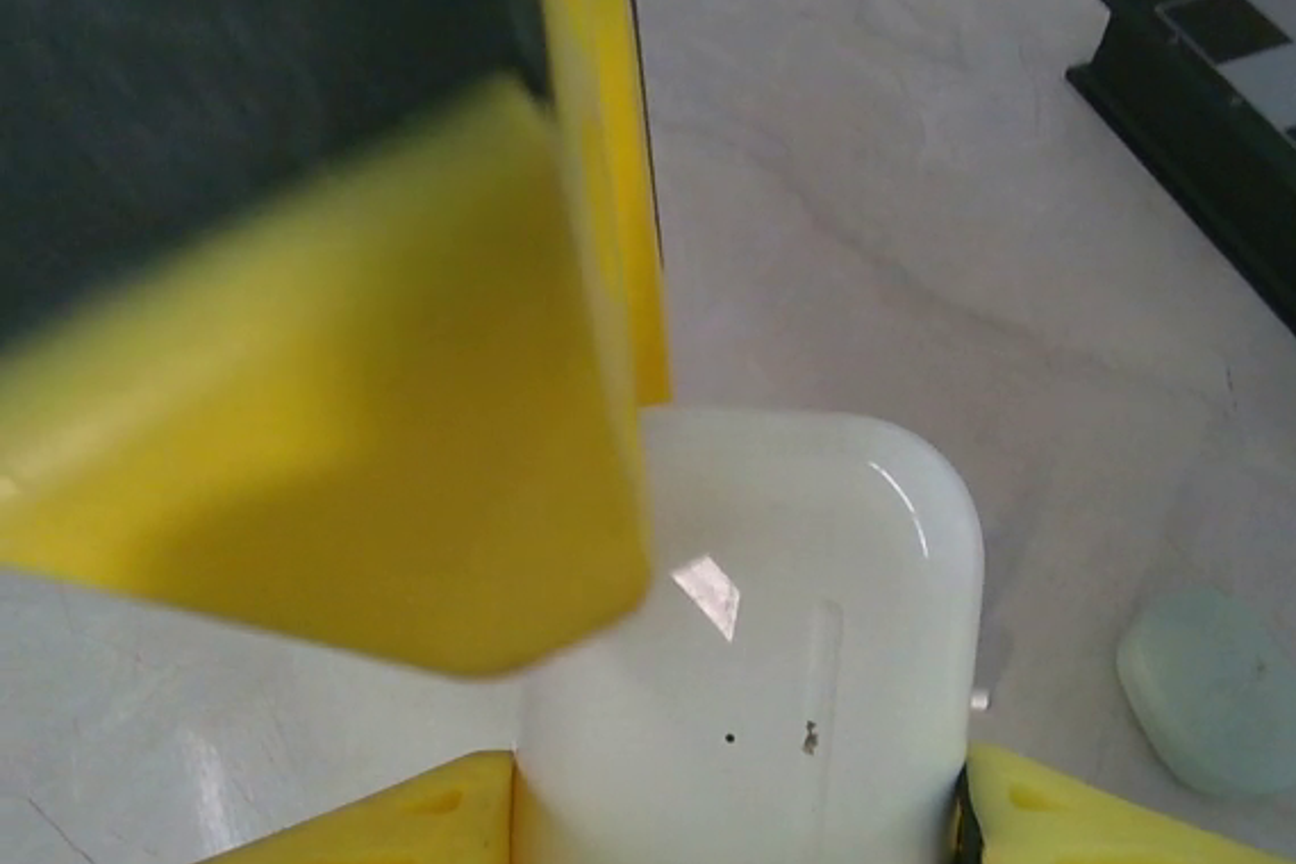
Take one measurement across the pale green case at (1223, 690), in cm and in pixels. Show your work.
Actual size ~ 4.8 cm
Edges: (1150, 744), (1284, 646)
Size in pixels = sqrt((1284 - 1150)**2 + (744 - 646)**2) = 166 px
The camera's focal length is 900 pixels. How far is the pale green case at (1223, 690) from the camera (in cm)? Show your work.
Distance = focal length * actual size / size in pixels = 900 * 4.8 / 166 = 26.0 cm
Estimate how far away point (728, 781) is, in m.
0.080
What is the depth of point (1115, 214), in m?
0.374
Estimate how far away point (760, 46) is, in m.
0.423
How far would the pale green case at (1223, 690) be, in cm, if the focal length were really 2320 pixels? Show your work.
Distance = focal length * actual size / size in pixels = 2320 * 4.8 / 166 = 67.1 cm
